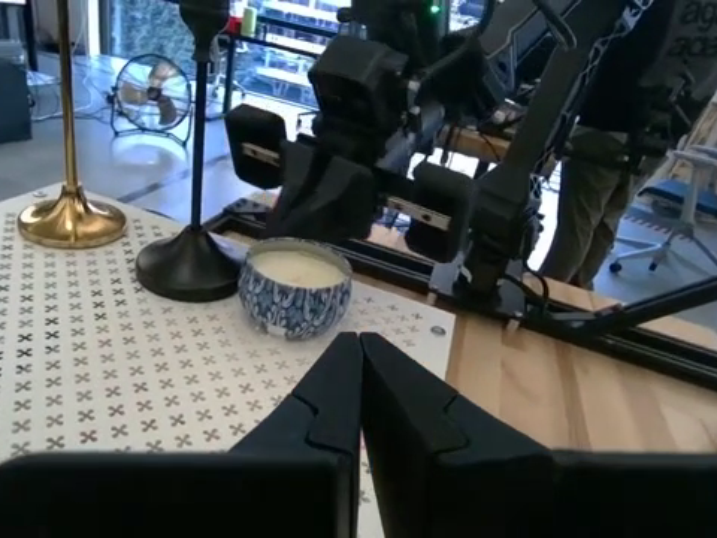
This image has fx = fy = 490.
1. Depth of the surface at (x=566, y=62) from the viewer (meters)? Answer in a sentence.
The distance between the lens and the surface at (x=566, y=62) is 0.556 meters.
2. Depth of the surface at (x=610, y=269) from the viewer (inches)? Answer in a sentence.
The surface at (x=610, y=269) is at a depth of 123.9 inches.
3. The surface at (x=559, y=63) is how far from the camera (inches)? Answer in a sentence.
Along the camera's viewing axis, the surface at (x=559, y=63) is 22.1 inches out.
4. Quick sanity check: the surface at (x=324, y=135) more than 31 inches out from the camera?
Nope
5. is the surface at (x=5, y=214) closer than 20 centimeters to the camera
Nope
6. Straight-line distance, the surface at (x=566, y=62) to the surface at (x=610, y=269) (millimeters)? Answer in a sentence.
As the crow flies, the surface at (x=566, y=62) to the surface at (x=610, y=269) is 2921 millimeters.
